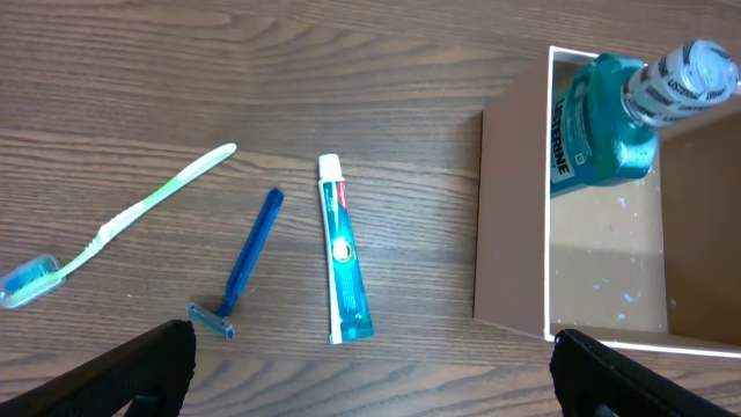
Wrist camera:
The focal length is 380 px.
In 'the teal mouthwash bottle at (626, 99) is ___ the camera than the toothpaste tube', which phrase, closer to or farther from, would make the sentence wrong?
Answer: Farther from.
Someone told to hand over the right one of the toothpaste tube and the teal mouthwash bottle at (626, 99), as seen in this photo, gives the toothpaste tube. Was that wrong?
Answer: Yes.
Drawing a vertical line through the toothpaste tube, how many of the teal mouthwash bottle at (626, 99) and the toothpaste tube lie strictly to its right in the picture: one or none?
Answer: One.
